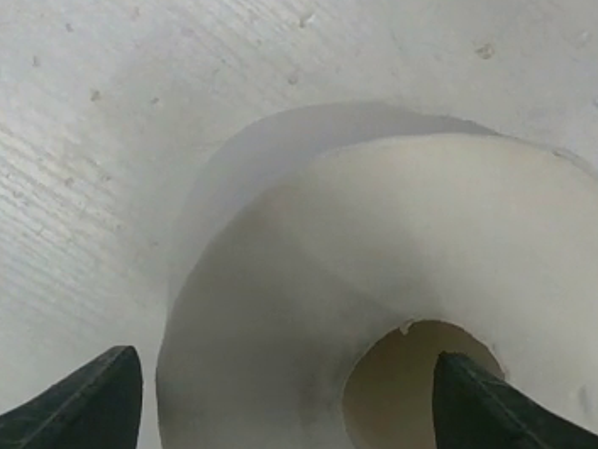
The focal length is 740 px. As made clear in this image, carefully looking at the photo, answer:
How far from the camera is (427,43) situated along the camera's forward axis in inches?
9.28

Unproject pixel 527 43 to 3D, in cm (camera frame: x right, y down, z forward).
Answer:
(7.4, -5.8, 24.0)

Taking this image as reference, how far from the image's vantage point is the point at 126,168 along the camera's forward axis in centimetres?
23.2

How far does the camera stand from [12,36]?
220 millimetres

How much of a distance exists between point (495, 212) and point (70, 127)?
140 millimetres

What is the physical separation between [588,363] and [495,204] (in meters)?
0.042

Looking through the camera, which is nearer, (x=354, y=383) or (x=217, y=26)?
(x=354, y=383)

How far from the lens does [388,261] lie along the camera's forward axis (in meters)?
0.142

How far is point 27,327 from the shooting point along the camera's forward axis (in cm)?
23.9

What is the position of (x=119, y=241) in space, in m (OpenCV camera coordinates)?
(-0.058, 0.006, 0.237)

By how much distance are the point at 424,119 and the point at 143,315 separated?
11.2 cm

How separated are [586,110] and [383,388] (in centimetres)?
14.6

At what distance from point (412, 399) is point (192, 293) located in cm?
5.0

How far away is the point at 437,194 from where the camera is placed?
0.140m

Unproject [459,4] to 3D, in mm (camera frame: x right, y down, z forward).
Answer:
(50, -69, 234)

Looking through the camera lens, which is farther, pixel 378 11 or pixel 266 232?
pixel 378 11

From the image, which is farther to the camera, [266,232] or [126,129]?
[126,129]

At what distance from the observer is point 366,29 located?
0.232 meters

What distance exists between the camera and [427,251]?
0.142 m

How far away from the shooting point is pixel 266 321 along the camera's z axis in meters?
0.141

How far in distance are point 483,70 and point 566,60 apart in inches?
1.11
